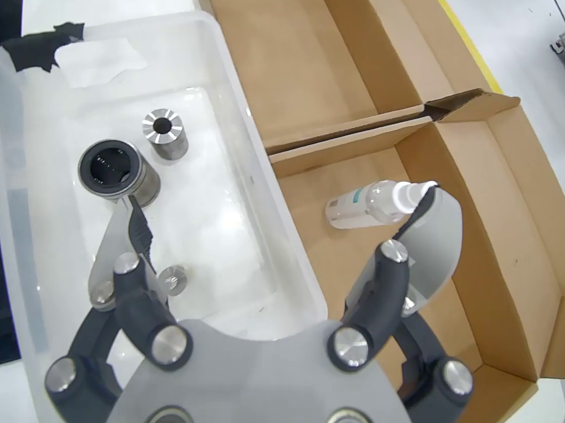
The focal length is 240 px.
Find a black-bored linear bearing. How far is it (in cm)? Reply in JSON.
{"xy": [117, 171], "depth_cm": 24.3}
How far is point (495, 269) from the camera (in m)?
0.253
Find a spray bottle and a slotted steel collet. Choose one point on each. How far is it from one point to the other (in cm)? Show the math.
Spray bottle: at (360, 206), depth ≈ 22.3 cm
Slotted steel collet: at (164, 135), depth ≈ 23.6 cm
Difference in the image plane ≈ 19.9 cm
Depth difference = 23.6 - 22.3 = 1.3 cm
Distance = √(difference in the image plane² + depth difference²) = √(19.9² + 1.3²) = 19.9 cm
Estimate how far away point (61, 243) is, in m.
0.236
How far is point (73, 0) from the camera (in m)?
0.313
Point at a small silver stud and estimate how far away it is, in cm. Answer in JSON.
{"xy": [173, 277], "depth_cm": 20.8}
